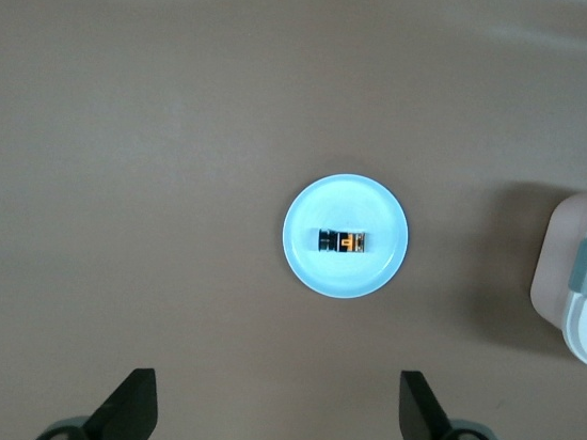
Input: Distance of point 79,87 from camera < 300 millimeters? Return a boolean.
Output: false
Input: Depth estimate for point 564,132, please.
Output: I'd estimate 602 millimeters.
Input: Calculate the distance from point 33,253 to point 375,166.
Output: Around 551 millimeters, point to point.
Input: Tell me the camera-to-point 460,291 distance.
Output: Somewhere near 630 millimeters.
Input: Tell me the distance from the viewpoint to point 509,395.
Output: About 639 millimeters from the camera.
